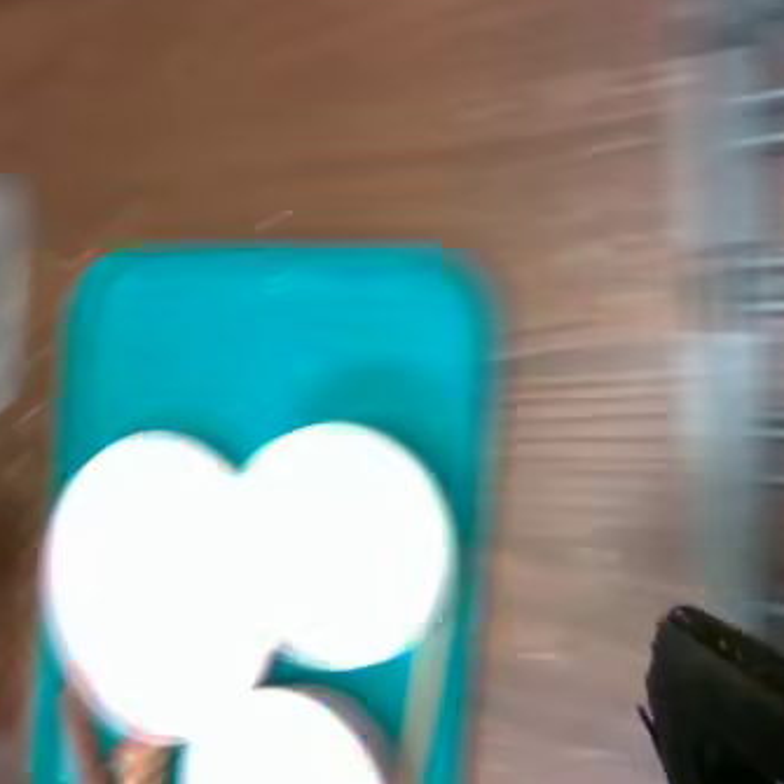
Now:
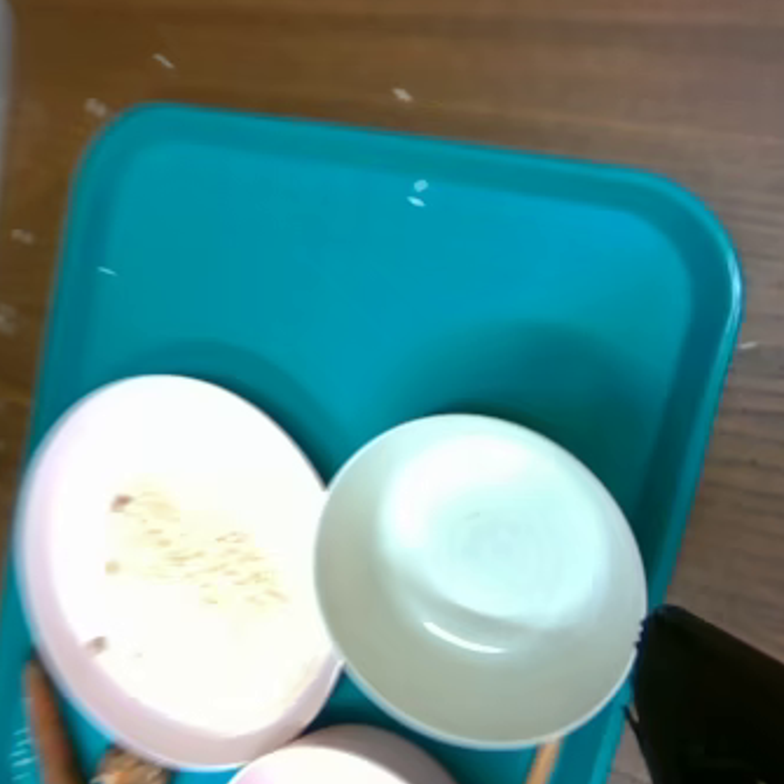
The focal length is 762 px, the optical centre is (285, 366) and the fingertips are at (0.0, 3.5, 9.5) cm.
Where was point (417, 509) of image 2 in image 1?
[303, 487]
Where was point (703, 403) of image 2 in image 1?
[489, 398]
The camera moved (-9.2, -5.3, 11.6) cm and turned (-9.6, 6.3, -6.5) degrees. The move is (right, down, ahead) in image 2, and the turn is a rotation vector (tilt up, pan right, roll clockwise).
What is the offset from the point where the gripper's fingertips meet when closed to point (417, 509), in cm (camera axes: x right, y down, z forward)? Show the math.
Match in image 1: (303, 487)
Lens distortion: small
Without the rotation = (303, 487) rotated by (9.6, -6.3, 6.5) degrees = (213, 355)
Parallax in x = 213 - 417 = -204 px
Pixels from centre = 213 - 285 = -72 px
Depth = (focal length × move right - pixels from centre × move ahead) / parallax = (762 × (-9.2) - (-72) × 11.6) / (-204) = (-7010.4 - (-835.2)) / (-204) = -6175.2 / (-204) = 30.3 cm
Right of the camera = (x - centre x) × depth / focal length = (417 - 285) × 30.3 / 762 = 5.2 cm
Down from the camera = (y - centre y) × depth / focal length = (509 - 366) × 30.3 / 762 = 5.7 cm
Offset = (right, down, depth) - fingertips = (5.2, 5.7, 30.3) - (0.0, 3.5, 9.5) = (5.2, 2.2, 20.8) cm
If I closed now, would that point be between the fingertips? no
